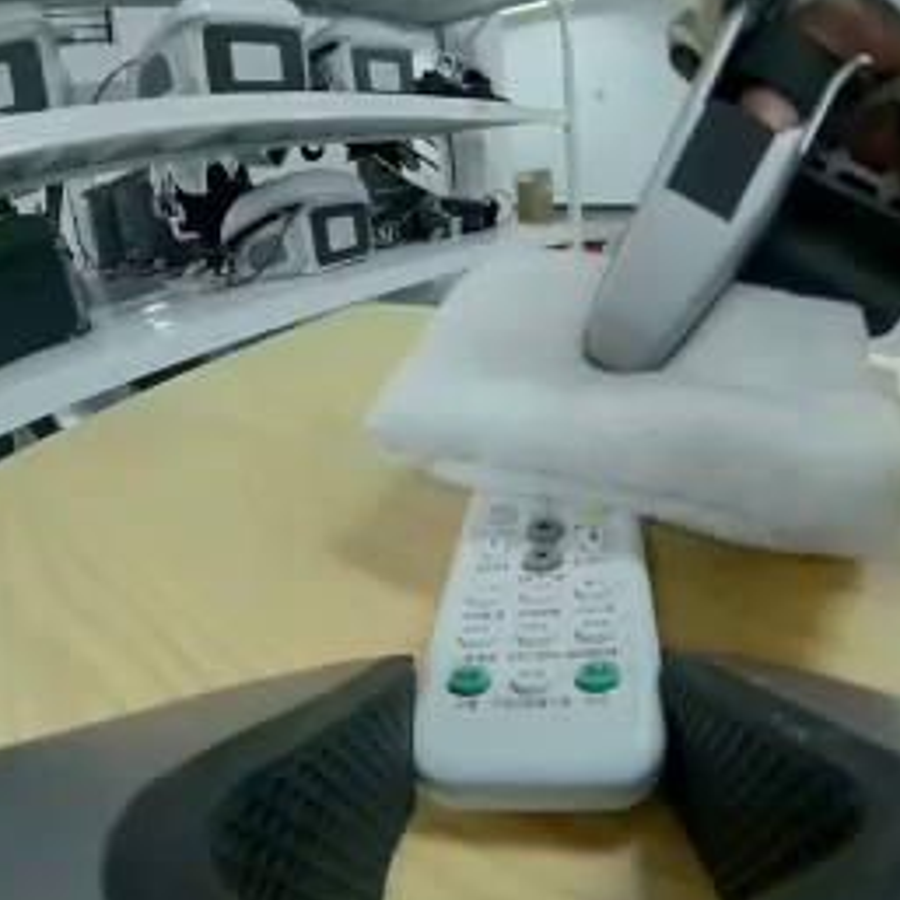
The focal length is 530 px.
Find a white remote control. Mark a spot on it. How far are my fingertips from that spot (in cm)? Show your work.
Where the fingertips would meet: pixel (567, 648), depth ≈ 11.0 cm
White remote control: pixel (544, 649), depth ≈ 9.8 cm
Ahead = object depth - fingertip depth = 9.8 - 11.0 = -1.2 cm
Right of the fingertips ≈ -0.5 cm
Down from the fingertips ≈ -0.6 cm
Total distance = √(ahead² + right² + down²) = √((-1.2)² + (-0.5)² + (-0.6)²) = 1.4 cm
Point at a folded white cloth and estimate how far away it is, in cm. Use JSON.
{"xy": [656, 418], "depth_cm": 13.4}
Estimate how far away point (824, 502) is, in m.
0.12
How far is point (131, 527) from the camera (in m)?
0.19
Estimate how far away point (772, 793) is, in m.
0.06
